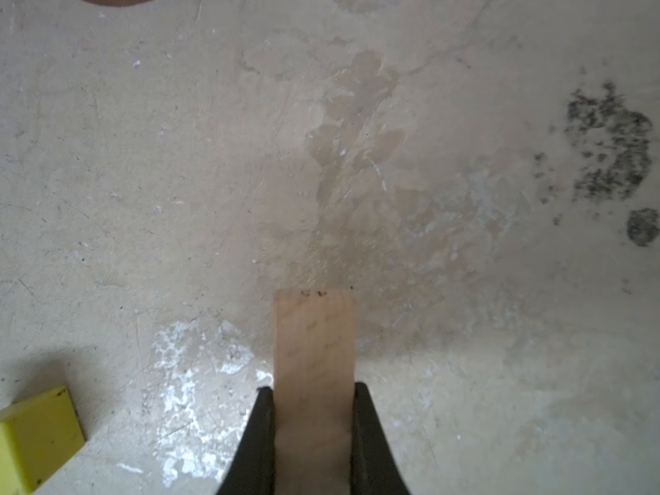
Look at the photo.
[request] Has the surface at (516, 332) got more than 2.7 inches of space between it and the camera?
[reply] yes
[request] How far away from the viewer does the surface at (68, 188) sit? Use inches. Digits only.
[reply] 4.8
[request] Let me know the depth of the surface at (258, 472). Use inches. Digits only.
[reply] 2.4
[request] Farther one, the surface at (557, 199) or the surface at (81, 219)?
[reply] surface at (557, 199)
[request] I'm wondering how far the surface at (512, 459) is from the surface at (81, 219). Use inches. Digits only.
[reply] 9.6
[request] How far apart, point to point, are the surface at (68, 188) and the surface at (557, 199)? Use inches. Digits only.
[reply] 9.6
